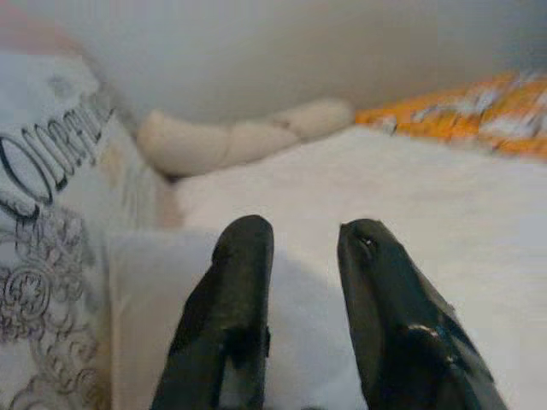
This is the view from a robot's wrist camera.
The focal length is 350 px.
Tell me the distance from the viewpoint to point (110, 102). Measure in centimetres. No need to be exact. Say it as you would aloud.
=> eighty-three centimetres
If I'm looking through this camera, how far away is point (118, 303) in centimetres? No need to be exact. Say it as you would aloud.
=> twenty-nine centimetres
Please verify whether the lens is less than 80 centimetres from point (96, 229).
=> yes
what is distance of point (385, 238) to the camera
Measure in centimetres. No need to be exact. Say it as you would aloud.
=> eight centimetres
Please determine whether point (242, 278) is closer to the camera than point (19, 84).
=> yes
